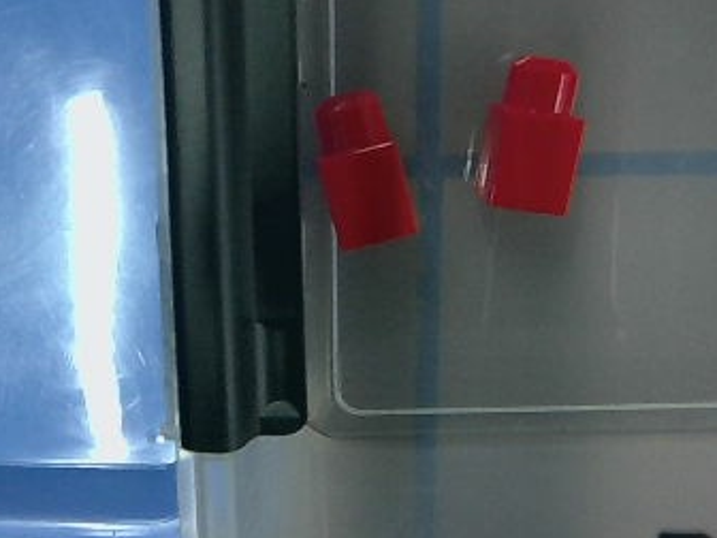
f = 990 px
Q1. Give the depth of the point at [615, 223] relative to the camera. I need it in centimeters. Just the number.
A1. 42.7

Q2. How far does the camera sit from the point at [86, 278]? I need it in centimeters. Just the number.
A2. 41.6

Q3. How far does the camera sit from the point at [201, 342]? I need it in centimeters. Just the number.
A3. 24.5

Q4. Give me the direct distance from the point at [201, 342] to the point at [476, 349]. I need it in centimeters. Just the number.
A4. 21.3

Q5. What distance is there between the point at [86, 278] and the point at [116, 504]? I need it in centimeters. Just the number.
A5. 9.8

Q6. Is the point at [173, 146] more than 48 centimetres from where the picture was taken? True or false?
A6. false

Q7. is the point at [476, 349] closer than 20 centimetres to the camera
True or false?
A7. false

